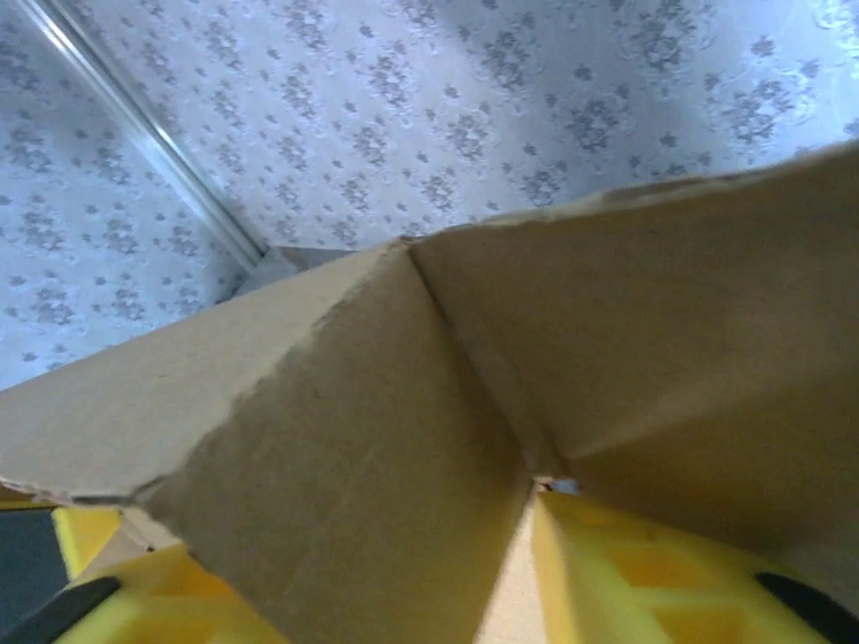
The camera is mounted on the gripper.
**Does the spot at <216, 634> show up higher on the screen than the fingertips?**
No.

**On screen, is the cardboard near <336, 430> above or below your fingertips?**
Above.

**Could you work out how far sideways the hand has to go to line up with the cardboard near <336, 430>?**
Left by 1.2 cm.

